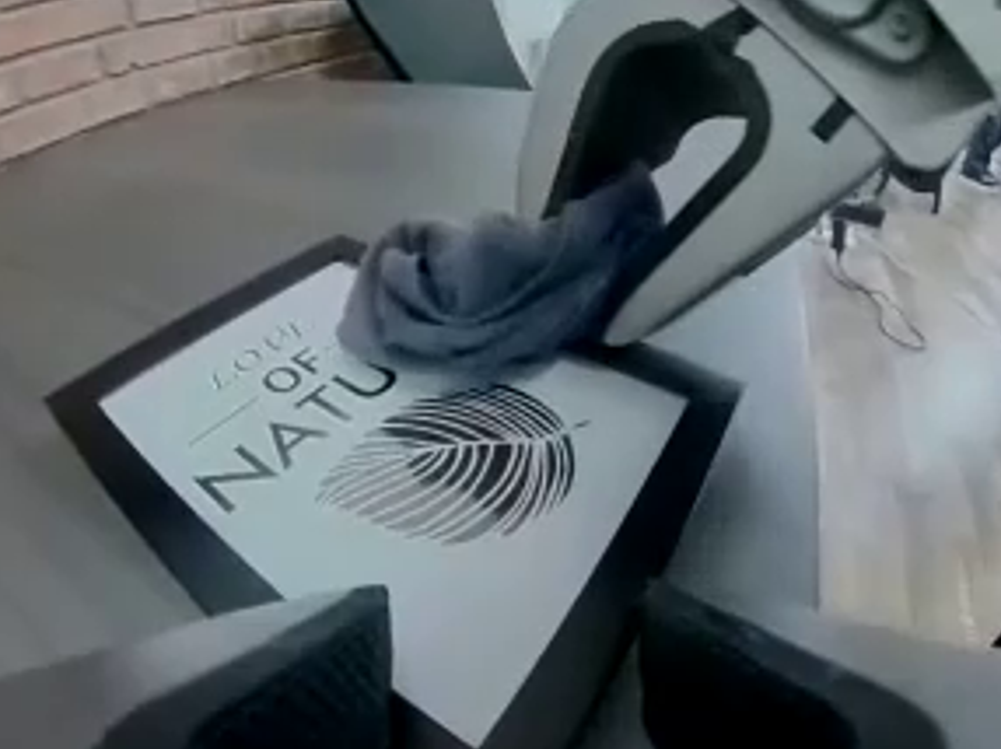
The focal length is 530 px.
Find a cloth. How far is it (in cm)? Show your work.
Location: (481, 288)
Edge pixels: (485, 216), (524, 365)
Apparent span = √((524 − 485)² + (365 − 216)²) = 154 px
Actual span ≈ 4.5 cm
Depth = focal length × actual span ÷ apparent span = 530 × 4.5 ÷ 154 = 15.5 cm
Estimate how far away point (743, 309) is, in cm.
23.3
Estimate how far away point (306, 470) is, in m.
0.149
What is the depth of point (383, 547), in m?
0.130
